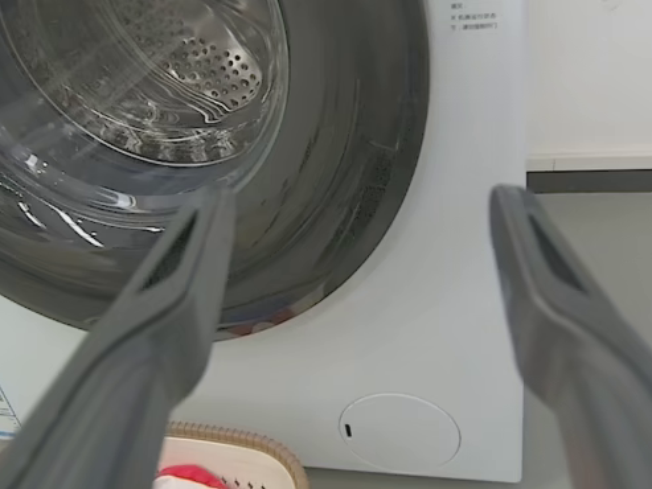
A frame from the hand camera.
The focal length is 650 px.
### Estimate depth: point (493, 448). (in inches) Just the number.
24.8

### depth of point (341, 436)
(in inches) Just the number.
26.0

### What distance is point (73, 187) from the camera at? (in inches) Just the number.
22.8

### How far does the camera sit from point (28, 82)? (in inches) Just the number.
22.1

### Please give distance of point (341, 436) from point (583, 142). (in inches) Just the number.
26.7

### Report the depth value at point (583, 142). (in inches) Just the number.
41.8

